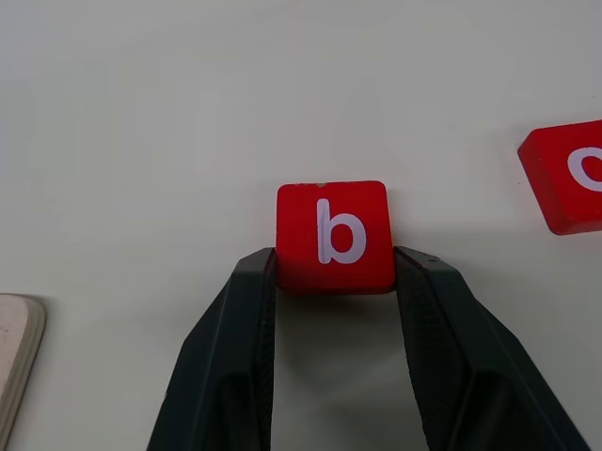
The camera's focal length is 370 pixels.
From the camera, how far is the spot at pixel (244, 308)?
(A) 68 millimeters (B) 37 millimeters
A
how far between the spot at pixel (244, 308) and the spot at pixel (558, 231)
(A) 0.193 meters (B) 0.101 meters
B
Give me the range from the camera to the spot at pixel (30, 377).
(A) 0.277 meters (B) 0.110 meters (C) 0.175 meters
B
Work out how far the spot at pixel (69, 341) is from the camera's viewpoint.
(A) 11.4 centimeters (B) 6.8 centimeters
A
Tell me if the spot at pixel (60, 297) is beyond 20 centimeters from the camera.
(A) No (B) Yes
A
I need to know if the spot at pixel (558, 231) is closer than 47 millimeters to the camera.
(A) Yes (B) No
B
